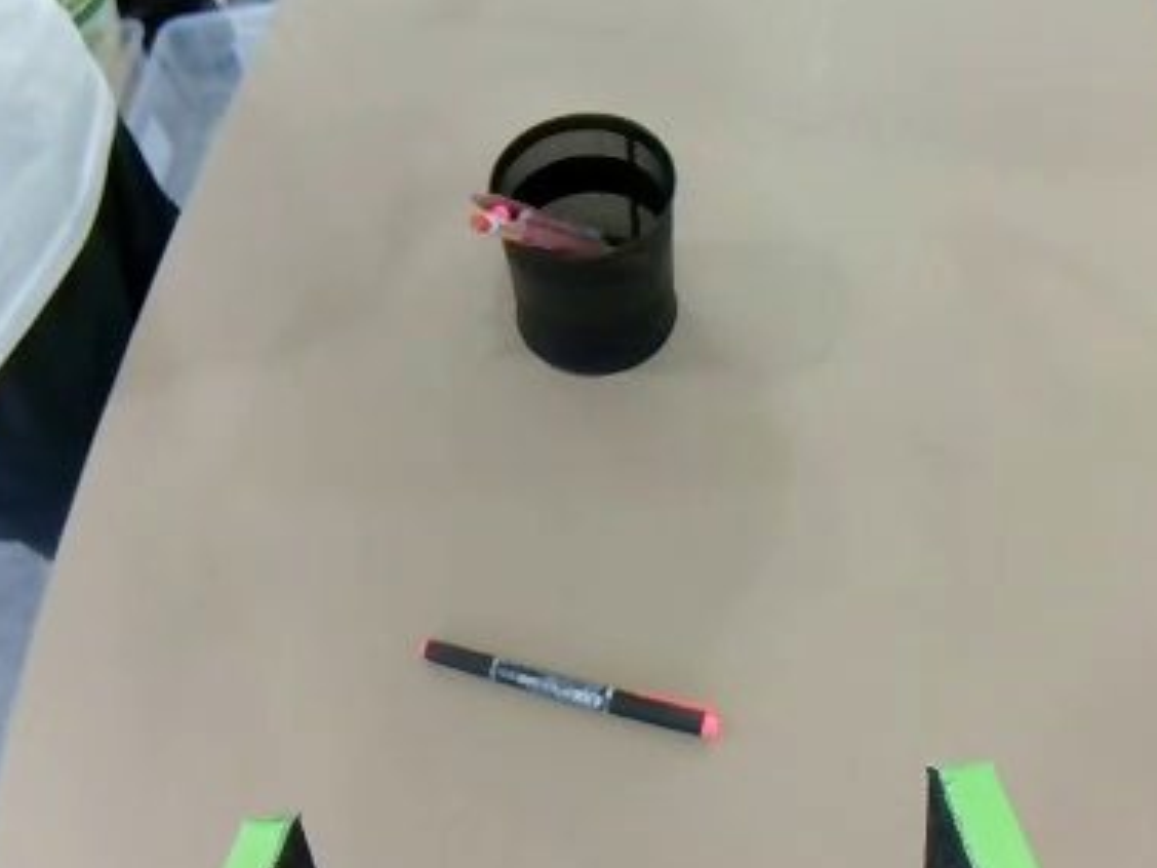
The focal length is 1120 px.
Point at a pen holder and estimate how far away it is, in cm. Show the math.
Pixel: (595, 315)
Edges: (583, 115), (583, 373)
Span in the image = 373 - 115 = 258 px
Actual span ≈ 12.5 cm
Distance = focal length * actual span / span in the image = 1120 * 12.5 / 258 = 54.3 cm
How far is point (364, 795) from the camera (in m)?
0.47
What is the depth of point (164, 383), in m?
0.57
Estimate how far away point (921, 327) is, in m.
0.55
